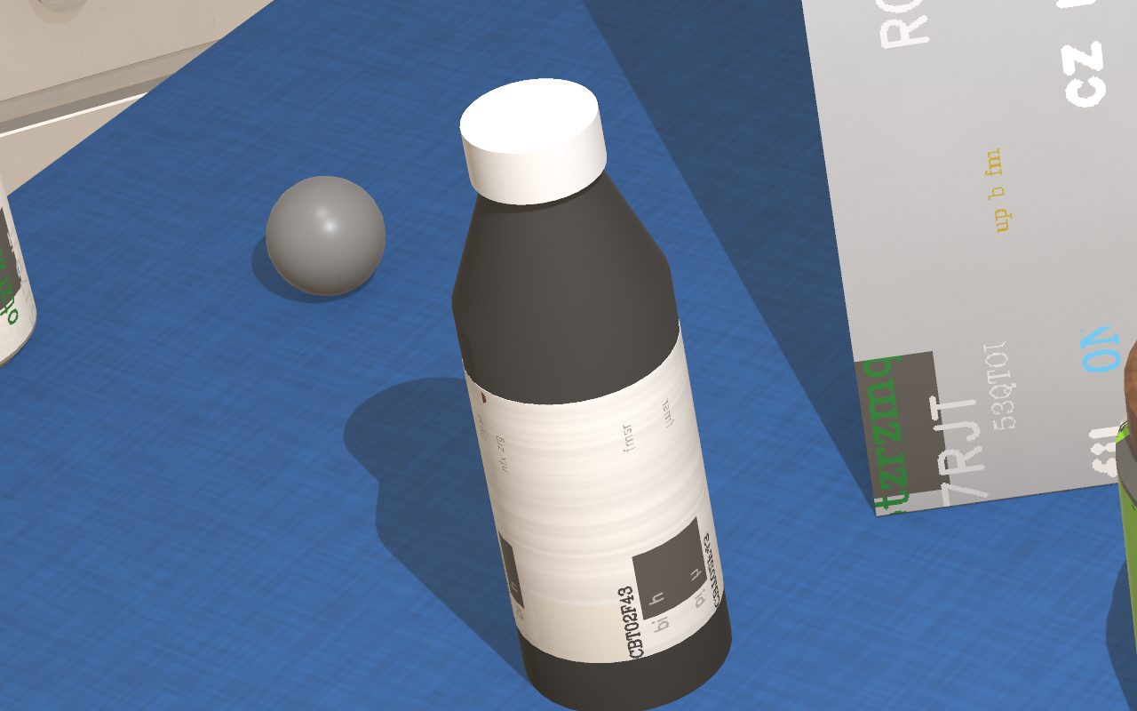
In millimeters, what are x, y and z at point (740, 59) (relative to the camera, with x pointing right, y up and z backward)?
(48, 82, -1282)

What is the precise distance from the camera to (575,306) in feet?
3.257

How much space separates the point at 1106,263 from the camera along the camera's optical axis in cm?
105.8

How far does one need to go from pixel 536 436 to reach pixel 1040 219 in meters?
0.131

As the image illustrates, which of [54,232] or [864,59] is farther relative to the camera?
[54,232]

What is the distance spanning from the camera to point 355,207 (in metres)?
1.198

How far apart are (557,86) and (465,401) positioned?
0.182m

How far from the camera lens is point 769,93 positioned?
1.265m

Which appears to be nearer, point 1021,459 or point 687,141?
point 1021,459

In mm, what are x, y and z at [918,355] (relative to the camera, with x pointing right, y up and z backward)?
(81, 0, -1071)

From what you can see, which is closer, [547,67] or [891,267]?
[891,267]

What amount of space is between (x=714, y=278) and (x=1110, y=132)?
178mm

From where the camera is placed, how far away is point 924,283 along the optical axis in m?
1.060

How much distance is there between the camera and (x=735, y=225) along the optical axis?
3.978 feet

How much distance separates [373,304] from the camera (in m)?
1.208

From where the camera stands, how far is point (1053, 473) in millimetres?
1091

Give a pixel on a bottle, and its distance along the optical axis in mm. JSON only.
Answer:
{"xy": [584, 412], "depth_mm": 1004}

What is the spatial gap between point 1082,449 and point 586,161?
168 millimetres
